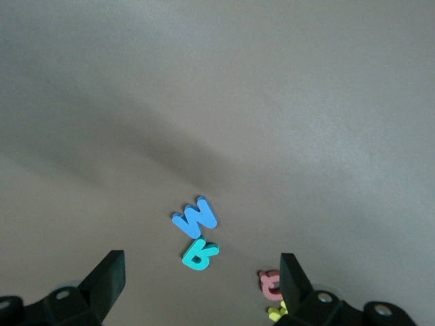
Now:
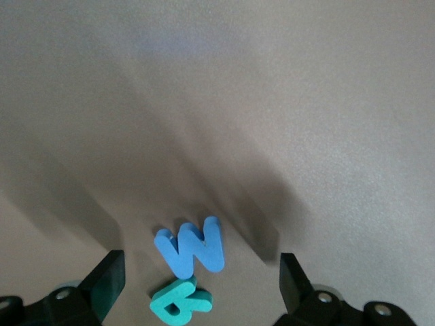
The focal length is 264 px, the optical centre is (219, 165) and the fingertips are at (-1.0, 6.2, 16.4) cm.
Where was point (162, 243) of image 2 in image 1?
[177, 220]
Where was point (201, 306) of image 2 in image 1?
[212, 252]
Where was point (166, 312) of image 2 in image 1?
[193, 262]
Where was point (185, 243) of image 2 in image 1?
[190, 216]
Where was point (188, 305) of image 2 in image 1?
[205, 254]
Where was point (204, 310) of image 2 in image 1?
[215, 253]
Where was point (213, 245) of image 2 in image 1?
[206, 212]
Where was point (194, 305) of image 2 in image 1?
[208, 253]
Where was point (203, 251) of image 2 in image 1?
[202, 218]
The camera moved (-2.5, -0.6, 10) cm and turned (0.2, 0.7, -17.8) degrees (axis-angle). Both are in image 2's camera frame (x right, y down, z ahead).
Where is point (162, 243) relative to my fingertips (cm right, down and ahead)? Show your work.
In image 1: (177, 220)
Lens distortion: small
Corrected for the turn = (177, 220) rotated by (-0.2, -0.7, 17.8) degrees = (159, 205)
Shift in y = 205 − 243 = -38 px
Pixels from centre = 205 − 165 = 40 px
Depth = (focal length × move down − pixels from centre × move ahead) ÷ shift = (264 × (-0.6) − 40 × 10) ÷ (-38) = (-158.4 − 400) ÷ (-38) = -558.4 ÷ (-38) = 14.7 cm
Right of the camera = (x − centre x) × depth ÷ focal length = (162 − 219) × 14.7 ÷ 264 = -3.2 cm
Down from the camera = (y − centre y) × depth ÷ focal length = (243 − 165) × 14.7 ÷ 264 = 4.3 cm
From the fingertips = (right, down, depth) − fingertips = (-3.2, 4.3, 14.7) − (-1.0, 6.2, 16.4) = (-2.2, -1.9, -1.7) cm
Is that point where the fingertips would close? no
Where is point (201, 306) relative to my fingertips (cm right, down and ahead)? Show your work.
In image 1: (212, 252)
Lens distortion: small
Corrected for the turn = (212, 252) rotated by (-0.2, -0.7, 17.8) degrees = (182, 246)
Shift in y = 246 − 306 = -60 px
Pixels from centre = 246 − 165 = 81 px
Depth = (focal length × move down − pixels from centre × move ahead) ÷ shift = (264 × (-0.6) − 81 × 10) ÷ (-60) = (-158.4 − 810) ÷ (-60) = -968.4 ÷ (-60) = 16.1 cm
Right of the camera = (x − centre x) × depth ÷ focal length = (201 − 219) × 16.1 ÷ 264 = -1.1 cm
Down from the camera = (y − centre y) × depth ÷ focal length = (306 − 165) × 16.1 ÷ 264 = 8.6 cm
From the fingertips = (right, down, depth) − fingertips = (-1.1, 8.6, 16.1) − (-1.0, 6.2, 16.4) = (-0.1, 2.4, -0.3) cm
Is that point where the fingertips would close? no
